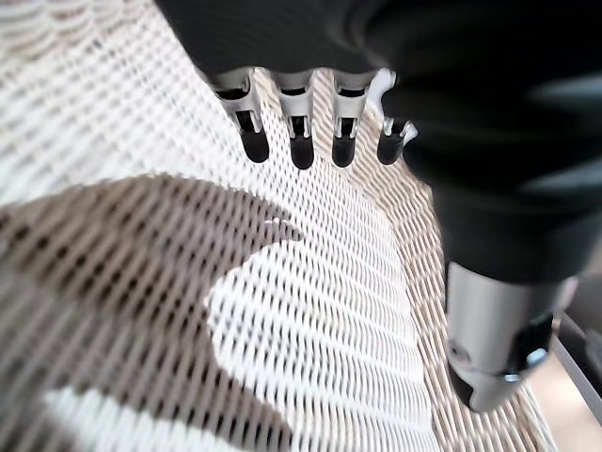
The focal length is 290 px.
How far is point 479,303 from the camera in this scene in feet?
0.213

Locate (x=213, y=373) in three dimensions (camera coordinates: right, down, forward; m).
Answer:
(-0.035, 0.048, 0.109)

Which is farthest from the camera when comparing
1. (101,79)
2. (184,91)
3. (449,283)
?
(184,91)

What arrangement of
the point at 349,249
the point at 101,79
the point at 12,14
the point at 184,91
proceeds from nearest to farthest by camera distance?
the point at 12,14 < the point at 101,79 < the point at 184,91 < the point at 349,249

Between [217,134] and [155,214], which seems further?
[217,134]

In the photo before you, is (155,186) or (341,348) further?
(341,348)

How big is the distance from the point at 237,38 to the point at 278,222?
11.9cm

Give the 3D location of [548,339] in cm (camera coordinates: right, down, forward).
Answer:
(5.6, 2.3, 6.8)

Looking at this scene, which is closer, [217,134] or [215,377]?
[215,377]

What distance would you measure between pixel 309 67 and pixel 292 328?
0.372ft

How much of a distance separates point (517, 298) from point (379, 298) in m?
0.164

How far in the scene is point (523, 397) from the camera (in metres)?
0.186

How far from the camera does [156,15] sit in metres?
0.187

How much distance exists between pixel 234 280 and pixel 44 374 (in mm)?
70

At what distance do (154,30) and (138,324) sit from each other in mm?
182

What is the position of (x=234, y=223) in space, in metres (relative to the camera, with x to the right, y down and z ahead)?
(-0.038, -0.010, 0.152)

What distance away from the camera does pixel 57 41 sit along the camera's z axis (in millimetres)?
123

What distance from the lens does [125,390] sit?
88 millimetres

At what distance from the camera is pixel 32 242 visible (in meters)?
0.088

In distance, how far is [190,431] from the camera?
9.5 cm

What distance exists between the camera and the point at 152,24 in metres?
0.181

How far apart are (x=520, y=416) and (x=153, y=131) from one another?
0.267 metres

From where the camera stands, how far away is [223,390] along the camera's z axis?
10.8cm
